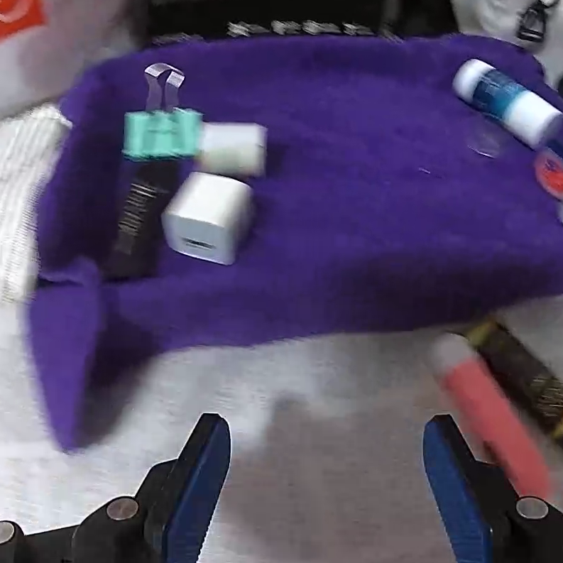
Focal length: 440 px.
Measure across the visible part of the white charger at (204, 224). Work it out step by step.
Real size ~ 3.8 cm
Opposite edges: (195, 257), (219, 175)
Size in pixels = sqrt((219 - 195)**2 + (257 - 175)**2) = 85 px
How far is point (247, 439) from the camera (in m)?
0.156
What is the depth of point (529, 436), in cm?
16.4
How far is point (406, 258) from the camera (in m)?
0.159
